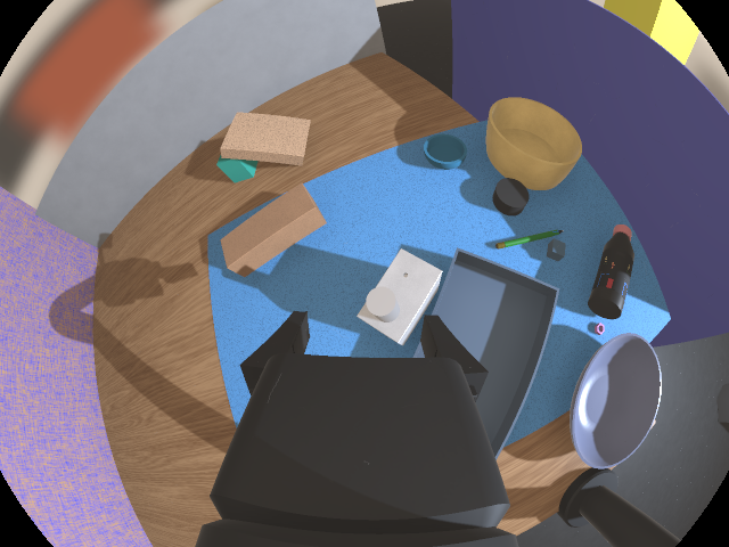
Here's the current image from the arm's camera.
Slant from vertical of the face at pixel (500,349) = 90 degrees
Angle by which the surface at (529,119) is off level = 85 degrees
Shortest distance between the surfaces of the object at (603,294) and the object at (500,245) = 6 cm
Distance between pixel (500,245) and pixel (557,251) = 8 cm
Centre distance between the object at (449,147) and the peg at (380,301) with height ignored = 25 cm
